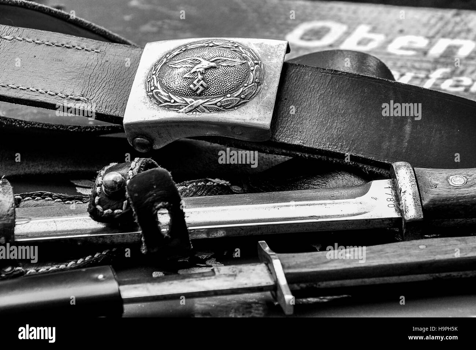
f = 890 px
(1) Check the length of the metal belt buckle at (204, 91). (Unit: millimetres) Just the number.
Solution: 64
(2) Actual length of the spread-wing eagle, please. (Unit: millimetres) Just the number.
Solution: 31
